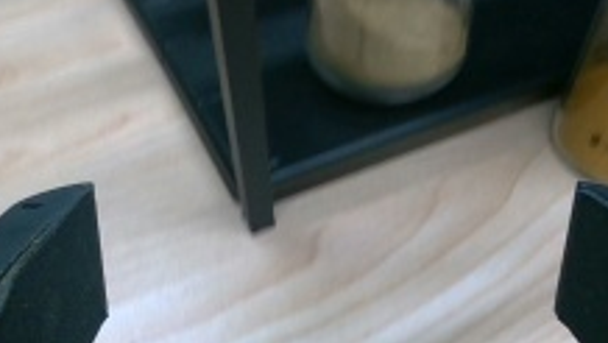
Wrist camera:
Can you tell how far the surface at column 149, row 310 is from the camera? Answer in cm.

Estimated at 18.6 centimetres.

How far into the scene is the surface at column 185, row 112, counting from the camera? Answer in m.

The camera is 0.264 metres from the surface at column 185, row 112.

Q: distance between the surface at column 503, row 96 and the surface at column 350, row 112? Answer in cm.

It's about 6.5 centimetres.

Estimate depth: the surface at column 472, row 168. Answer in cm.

Looks like 23.1 centimetres.

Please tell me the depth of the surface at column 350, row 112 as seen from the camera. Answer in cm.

25.0 centimetres or so.

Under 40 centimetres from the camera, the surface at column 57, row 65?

Yes

